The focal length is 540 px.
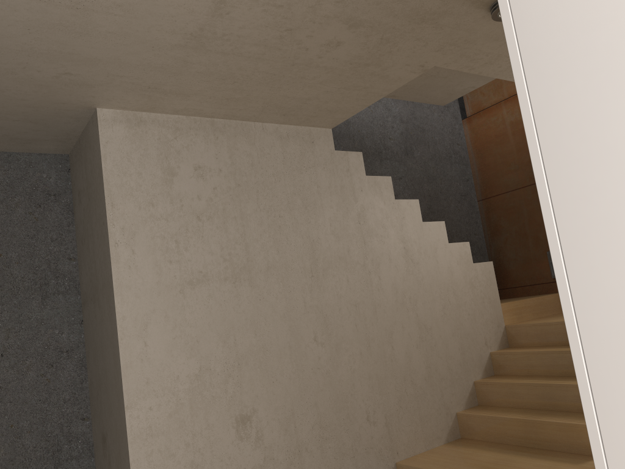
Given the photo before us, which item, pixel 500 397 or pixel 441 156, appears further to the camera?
pixel 441 156

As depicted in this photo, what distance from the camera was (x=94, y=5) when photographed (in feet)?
6.74

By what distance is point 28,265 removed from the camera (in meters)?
3.33

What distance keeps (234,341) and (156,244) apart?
712mm

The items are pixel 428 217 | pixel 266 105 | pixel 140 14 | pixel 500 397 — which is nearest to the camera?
pixel 140 14

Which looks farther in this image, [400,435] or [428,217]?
[428,217]

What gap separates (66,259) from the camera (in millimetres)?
3462

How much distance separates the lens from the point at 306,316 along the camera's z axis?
135 inches

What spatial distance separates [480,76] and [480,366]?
7.32 feet

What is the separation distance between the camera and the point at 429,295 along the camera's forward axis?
161 inches

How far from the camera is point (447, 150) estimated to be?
5.78 meters

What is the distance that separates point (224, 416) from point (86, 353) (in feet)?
3.44

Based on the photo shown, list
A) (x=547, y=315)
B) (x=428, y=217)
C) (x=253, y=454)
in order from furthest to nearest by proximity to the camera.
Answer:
1. (x=428, y=217)
2. (x=547, y=315)
3. (x=253, y=454)

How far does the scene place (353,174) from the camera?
3.89m

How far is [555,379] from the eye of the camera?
12.3ft

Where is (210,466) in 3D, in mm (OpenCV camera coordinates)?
(-546, 1248, 2910)

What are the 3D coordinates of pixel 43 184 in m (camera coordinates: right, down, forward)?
(-1.73, -0.32, 3.47)

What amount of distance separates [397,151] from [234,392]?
10.3 feet

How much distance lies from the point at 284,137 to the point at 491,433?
248 centimetres

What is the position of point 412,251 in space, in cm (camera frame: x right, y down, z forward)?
(75, 13, 407)

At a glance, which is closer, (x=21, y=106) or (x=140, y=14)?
(x=140, y=14)

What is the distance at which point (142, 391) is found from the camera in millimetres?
2790

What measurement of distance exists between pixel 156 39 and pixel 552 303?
13.5ft
